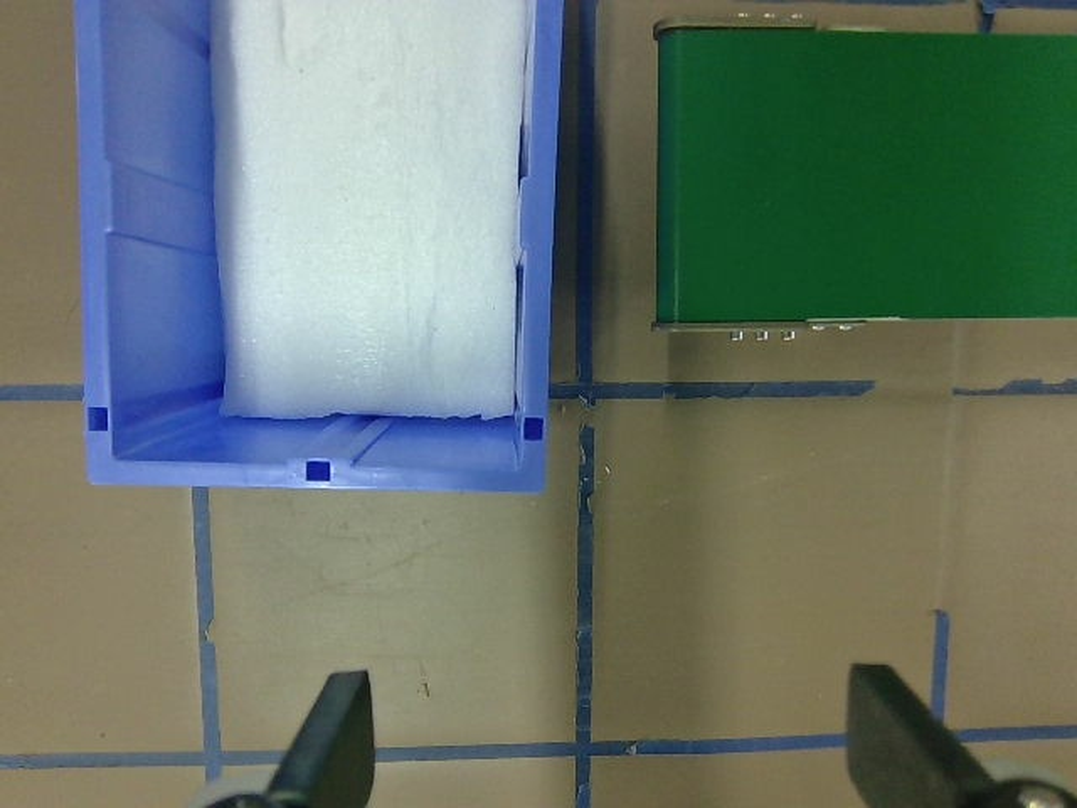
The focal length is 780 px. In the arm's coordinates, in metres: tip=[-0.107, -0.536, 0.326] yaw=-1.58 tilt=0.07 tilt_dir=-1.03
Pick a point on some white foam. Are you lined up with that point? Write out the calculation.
White foam: pixel (367, 113)
Where the gripper would land: (535, 459)
Gap right in the image ≈ -0.090 m
Gap up in the image ≈ 0.201 m
Image right, in the arm's axes = (cos(yaw), sin(yaw)) = (cos(-1.58), sin(-1.58)) = (-0.009, -1.000)
Image up, in the arm's axes = (-sin(yaw), cos(yaw)) = (1.000, -0.009)
Move = gap right × image right + gap up × image up = -0.090 × (-0.009, -1.000) + 0.201 × (1.000, -0.009) = (0.202, 0.088) m
Goal = tip + move = (-0.107, -0.536) + (0.202, 0.088) = (0.095, -0.448) m
Distance to move = √(0.202² + 0.088²) = 0.220 m
Lined up (within 0.02 m)? 0.220 ≥ 0.02, so no
